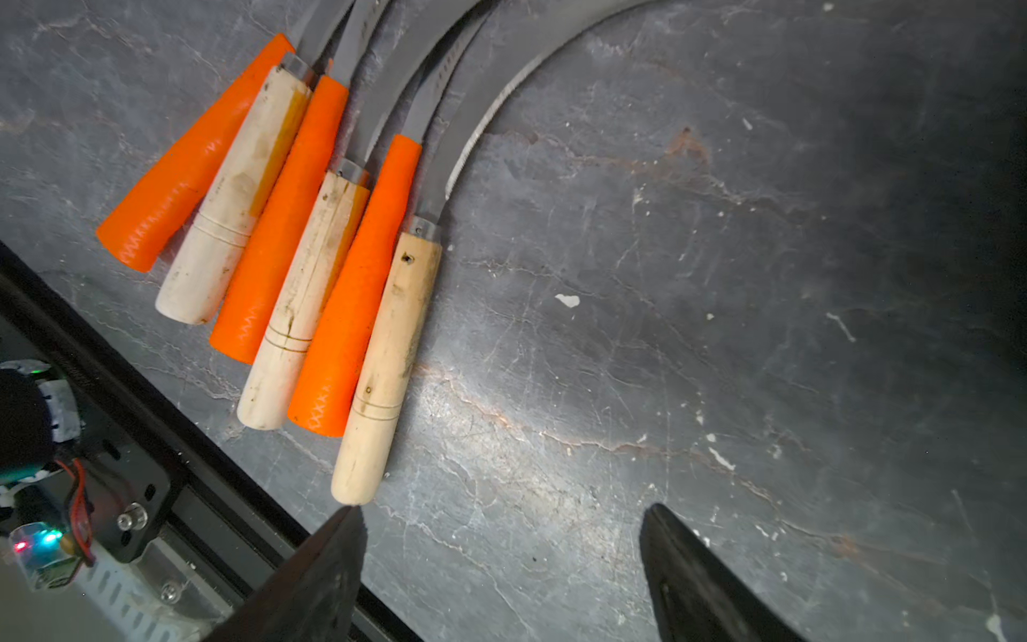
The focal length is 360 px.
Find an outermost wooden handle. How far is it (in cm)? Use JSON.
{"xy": [390, 356], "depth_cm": 16.9}
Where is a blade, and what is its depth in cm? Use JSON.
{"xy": [460, 139], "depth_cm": 17.8}
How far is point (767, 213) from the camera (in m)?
0.157
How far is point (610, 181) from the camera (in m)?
0.168
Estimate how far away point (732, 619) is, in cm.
6.1
